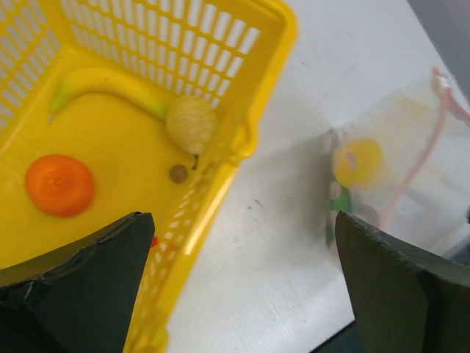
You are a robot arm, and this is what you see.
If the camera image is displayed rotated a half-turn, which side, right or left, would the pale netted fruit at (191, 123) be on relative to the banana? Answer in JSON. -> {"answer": "left"}
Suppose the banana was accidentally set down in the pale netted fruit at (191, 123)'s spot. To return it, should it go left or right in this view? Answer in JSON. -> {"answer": "left"}
